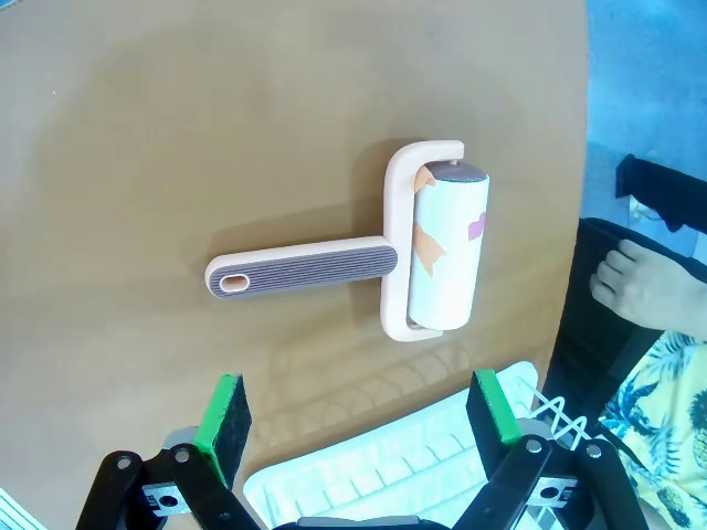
Operator: How much distance separates the camera from pixel (349,322)? Roughly is fine. Don't use digits.
Robot: Twenty-eight centimetres.
Operator: Say the depth of pixel (460,422). Roughly is fine. Don't use digits.
Robot: Thirty-five centimetres.
Operator: What's the camera's distance to pixel (150,427)? Roughly is fine. Don't use digits.
Robot: Twenty-five centimetres.
Operator: Tell me how far into the scene pixel (464,245) sits, measured from the camera. Roughly is fine. Don't use digits.
Robot: Twenty-three centimetres.
Operator: Please determine how far apart pixel (349,322) and pixel (464,245) are. Roughly is fine. Don't use digits.
Robot: Ten centimetres.
Operator: Please verify whether the lens is less than 30 centimetres from pixel (288,114). Reply YES or NO.
Robot: YES.
Operator: Please estimate how far pixel (468,277) lies from pixel (632,163). Roughly is fine. Don't use digits.
Robot: One hundred seventy-four centimetres.
Operator: For this image, determine the depth of pixel (468,277). Roughly is fine. Don't use digits.
Robot: Twenty-four centimetres.
